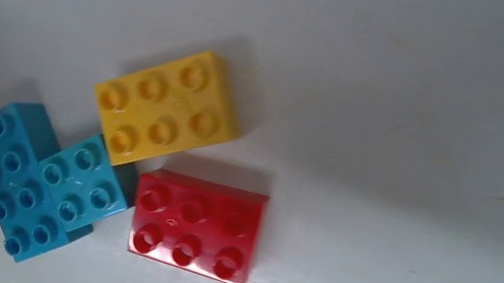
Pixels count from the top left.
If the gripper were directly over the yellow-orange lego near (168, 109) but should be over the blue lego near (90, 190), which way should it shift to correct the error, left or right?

left

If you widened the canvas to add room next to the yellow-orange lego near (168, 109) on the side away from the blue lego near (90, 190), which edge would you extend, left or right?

right

